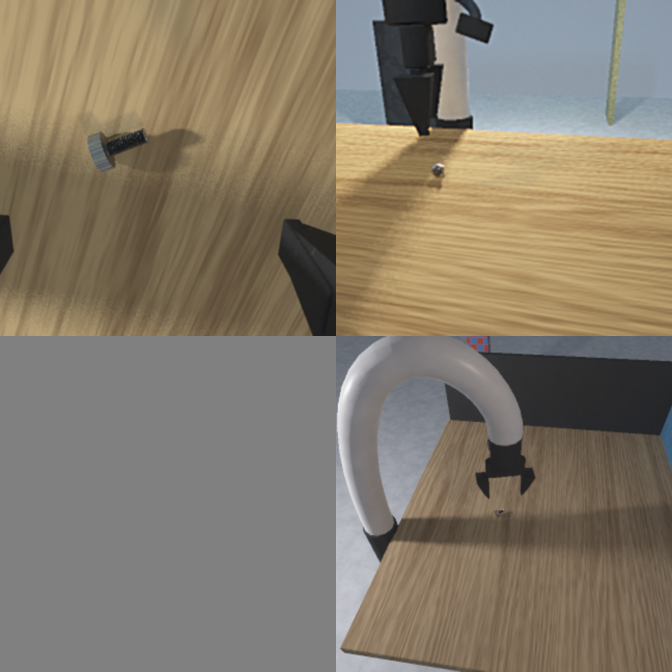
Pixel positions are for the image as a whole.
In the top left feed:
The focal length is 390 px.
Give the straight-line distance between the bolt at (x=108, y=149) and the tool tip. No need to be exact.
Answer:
Around 3 in.
